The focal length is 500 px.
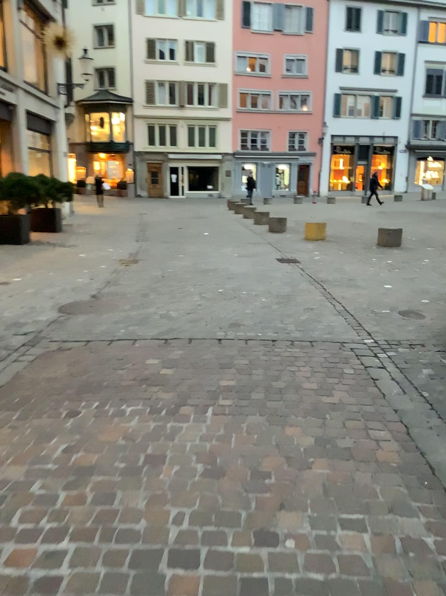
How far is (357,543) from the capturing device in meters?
1.91

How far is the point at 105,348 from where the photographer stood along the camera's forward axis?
4.24 m

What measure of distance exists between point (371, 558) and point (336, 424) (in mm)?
1063

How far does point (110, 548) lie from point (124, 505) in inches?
10.1

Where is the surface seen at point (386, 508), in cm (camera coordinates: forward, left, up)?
(213, -68, -88)

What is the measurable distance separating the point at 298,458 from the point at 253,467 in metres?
0.25

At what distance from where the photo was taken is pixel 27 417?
3029mm

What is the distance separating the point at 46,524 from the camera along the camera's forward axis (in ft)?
6.59

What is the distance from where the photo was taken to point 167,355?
403 cm

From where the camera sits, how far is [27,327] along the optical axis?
4.81 meters

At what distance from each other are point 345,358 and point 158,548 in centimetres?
250

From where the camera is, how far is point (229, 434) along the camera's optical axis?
8.99 feet

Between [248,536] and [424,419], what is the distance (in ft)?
4.95

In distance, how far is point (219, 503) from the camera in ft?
7.00

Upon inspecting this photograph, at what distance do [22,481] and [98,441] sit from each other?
453mm

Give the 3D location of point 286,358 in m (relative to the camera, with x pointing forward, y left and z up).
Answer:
(3.98, -0.50, -0.47)

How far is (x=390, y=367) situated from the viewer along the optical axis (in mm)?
3813

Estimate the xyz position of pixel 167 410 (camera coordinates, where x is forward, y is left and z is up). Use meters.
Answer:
(3.04, 0.33, -0.68)
